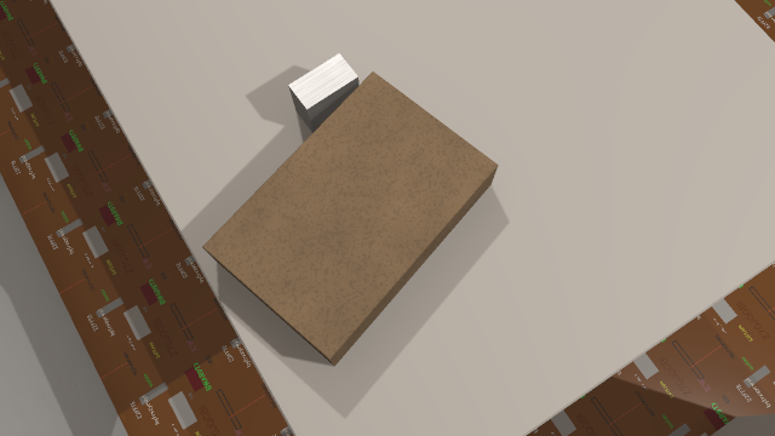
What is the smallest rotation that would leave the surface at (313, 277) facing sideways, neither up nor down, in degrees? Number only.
90
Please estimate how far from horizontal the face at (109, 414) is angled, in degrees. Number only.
90
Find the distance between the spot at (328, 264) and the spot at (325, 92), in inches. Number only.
6.8
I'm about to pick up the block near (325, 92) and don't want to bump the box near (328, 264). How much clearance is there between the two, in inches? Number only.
0.2
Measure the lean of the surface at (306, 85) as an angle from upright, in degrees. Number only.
90
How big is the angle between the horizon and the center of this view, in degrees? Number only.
71
